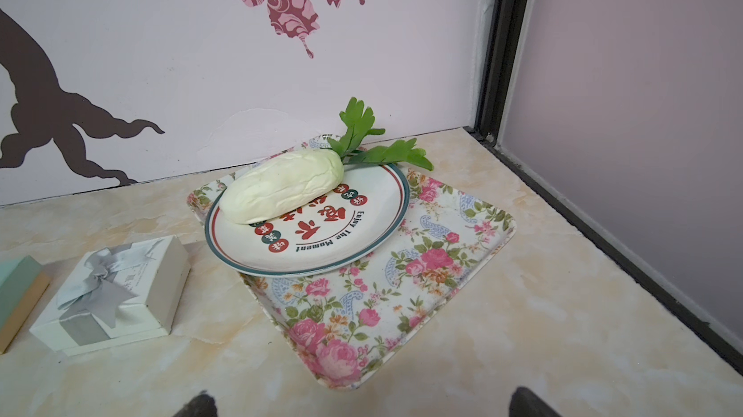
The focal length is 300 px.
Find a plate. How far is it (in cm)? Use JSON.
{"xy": [363, 223], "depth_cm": 29.7}
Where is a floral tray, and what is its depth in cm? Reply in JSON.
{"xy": [455, 278], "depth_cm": 24.9}
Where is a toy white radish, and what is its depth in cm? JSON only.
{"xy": [279, 190], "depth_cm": 29.5}
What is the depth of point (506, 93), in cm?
45.3
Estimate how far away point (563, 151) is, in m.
0.370
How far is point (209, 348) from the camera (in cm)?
22.3
